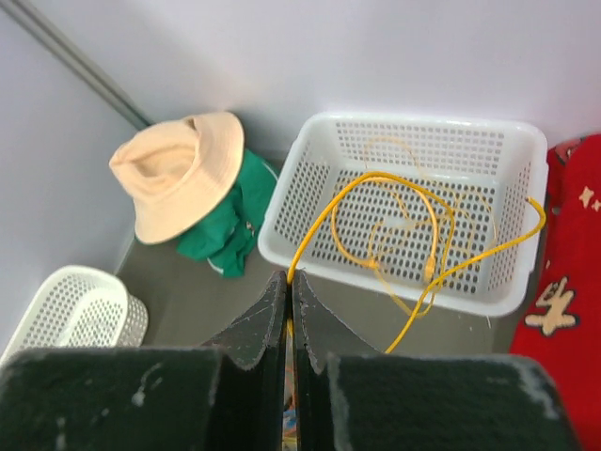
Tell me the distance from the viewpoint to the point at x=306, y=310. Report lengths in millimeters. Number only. 100
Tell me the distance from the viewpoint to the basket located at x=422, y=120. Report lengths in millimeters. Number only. 535
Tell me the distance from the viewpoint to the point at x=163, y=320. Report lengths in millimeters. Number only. 667
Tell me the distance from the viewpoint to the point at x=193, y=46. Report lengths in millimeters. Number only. 561
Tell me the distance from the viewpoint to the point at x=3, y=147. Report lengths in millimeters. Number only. 603
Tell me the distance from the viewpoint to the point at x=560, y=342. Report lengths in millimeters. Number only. 385
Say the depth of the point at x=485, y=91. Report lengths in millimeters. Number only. 462
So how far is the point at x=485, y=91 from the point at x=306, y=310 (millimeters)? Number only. 471
